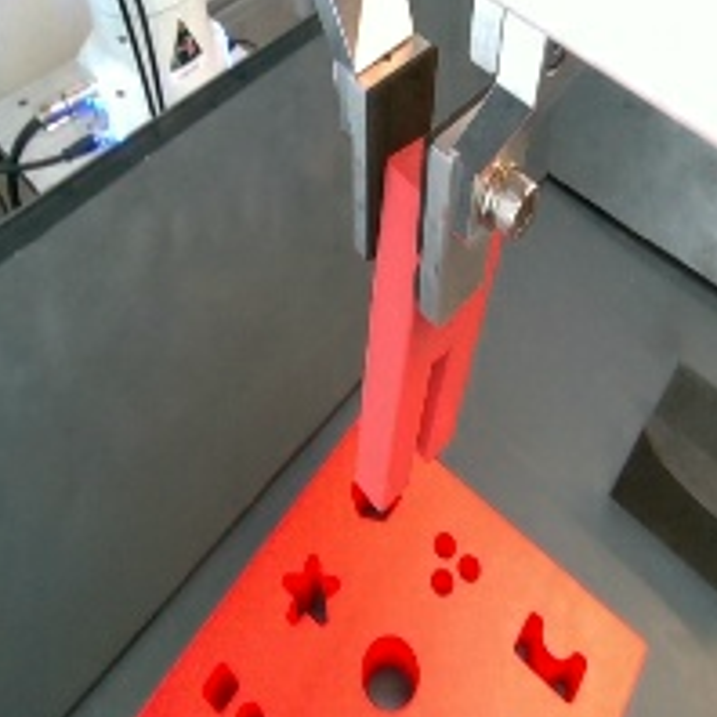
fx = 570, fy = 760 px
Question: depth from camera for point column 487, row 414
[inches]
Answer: 19.6 in

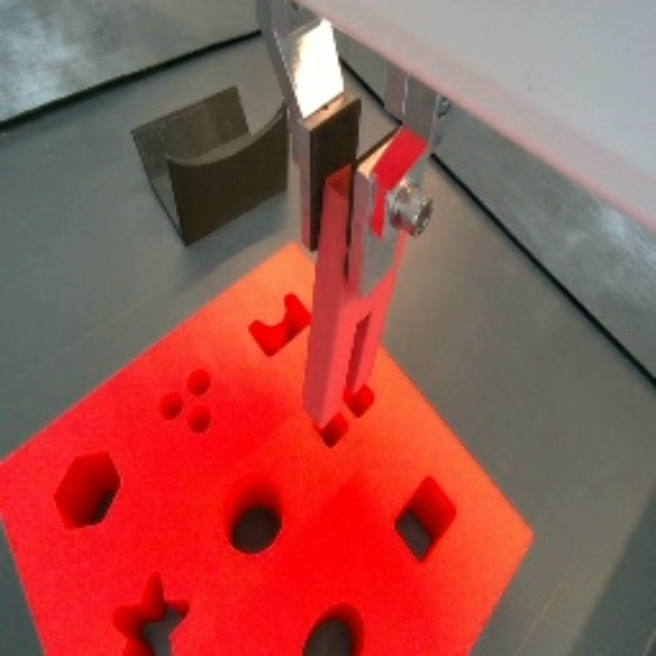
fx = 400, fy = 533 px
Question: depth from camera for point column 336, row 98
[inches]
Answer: 4.8 in

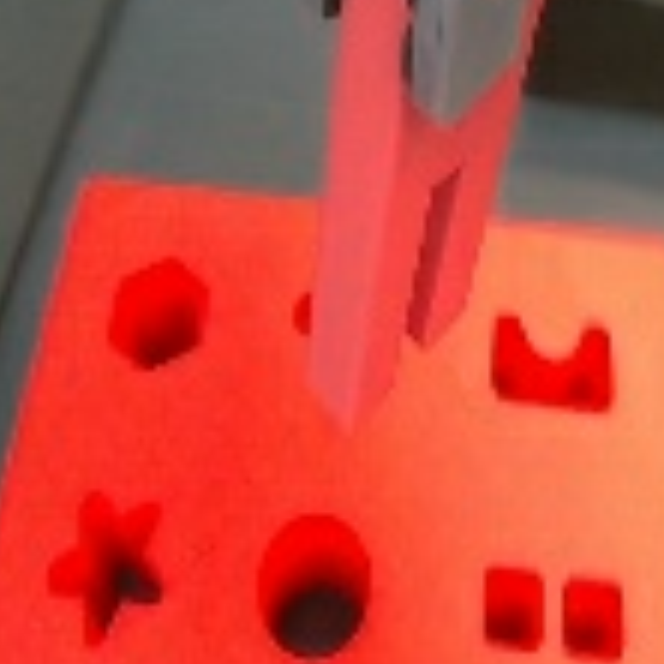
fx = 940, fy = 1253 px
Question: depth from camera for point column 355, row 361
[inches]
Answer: 7.6 in

